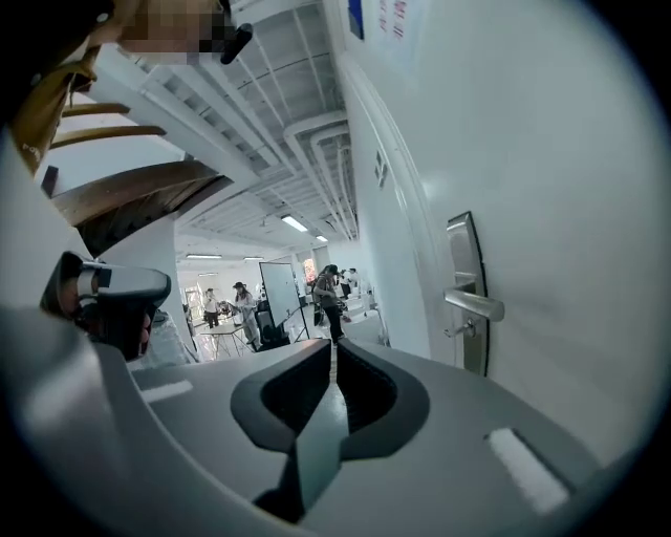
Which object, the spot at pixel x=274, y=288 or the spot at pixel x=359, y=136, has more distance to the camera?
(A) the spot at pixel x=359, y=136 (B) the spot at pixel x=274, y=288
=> B
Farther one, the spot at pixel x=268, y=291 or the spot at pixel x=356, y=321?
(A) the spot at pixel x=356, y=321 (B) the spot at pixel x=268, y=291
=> A
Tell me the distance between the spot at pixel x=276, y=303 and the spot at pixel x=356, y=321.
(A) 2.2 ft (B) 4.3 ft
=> B
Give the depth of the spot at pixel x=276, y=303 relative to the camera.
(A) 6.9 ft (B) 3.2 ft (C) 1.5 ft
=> A
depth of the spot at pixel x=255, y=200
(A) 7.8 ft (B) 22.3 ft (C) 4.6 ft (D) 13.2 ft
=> A
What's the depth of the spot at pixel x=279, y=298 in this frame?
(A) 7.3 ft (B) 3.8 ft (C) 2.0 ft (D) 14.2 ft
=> A
